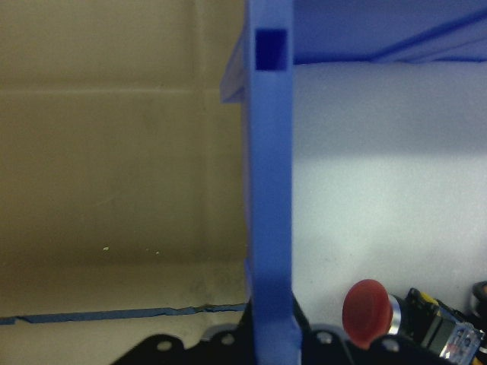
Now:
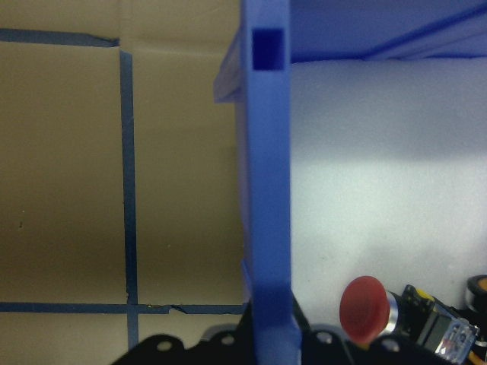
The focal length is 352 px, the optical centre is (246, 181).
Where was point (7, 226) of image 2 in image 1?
out of view
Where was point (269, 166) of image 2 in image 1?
moved
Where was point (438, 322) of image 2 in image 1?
moved
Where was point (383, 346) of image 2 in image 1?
on the gripper
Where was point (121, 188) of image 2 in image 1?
out of view
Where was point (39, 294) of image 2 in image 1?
out of view
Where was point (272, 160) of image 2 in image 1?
moved
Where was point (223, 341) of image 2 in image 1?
on the gripper
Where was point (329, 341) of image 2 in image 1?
on the gripper
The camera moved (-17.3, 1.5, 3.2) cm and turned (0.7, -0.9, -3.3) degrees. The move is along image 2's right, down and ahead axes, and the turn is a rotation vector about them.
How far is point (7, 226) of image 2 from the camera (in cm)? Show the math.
Same point in image 1: out of view, so can't triangulate
Estimated depth ~ 31.3 cm
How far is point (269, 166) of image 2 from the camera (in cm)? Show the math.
Same point in image 1: it moved, so can't triangulate
Estimated depth ~ 7.7 cm
